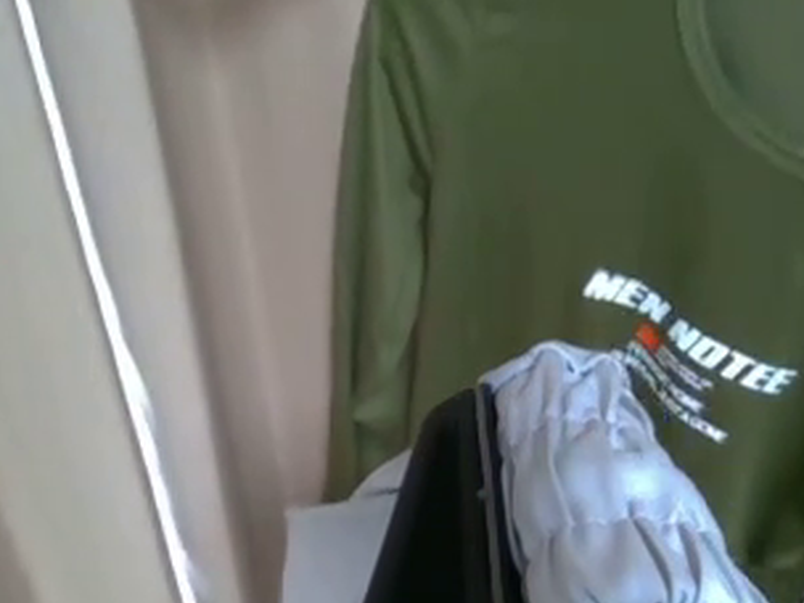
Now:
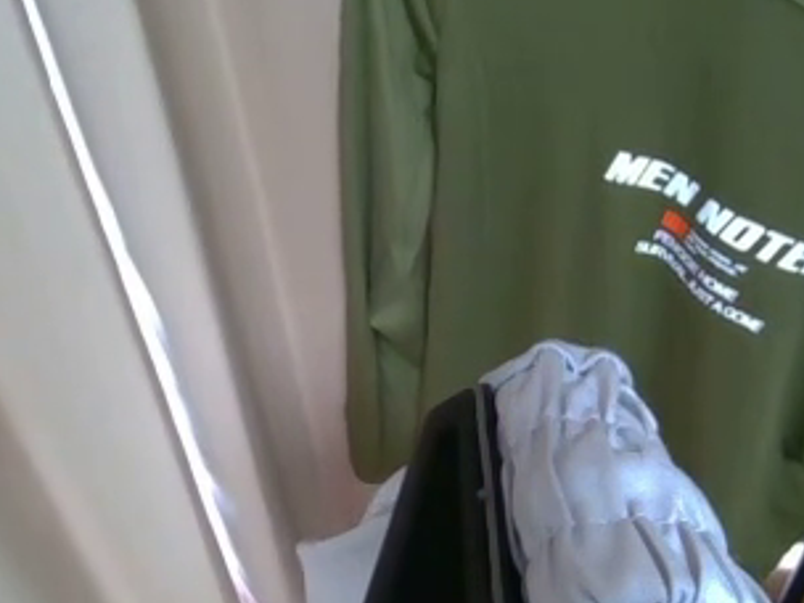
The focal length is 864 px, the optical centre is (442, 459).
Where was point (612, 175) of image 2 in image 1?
[590, 292]
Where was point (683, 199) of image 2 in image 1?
[656, 317]
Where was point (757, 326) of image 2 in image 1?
[721, 437]
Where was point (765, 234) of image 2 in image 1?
[729, 354]
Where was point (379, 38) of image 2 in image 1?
[379, 158]
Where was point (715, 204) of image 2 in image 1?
[684, 324]
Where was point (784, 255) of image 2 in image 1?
[746, 374]
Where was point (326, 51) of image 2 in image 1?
[327, 163]
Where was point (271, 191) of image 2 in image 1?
[267, 287]
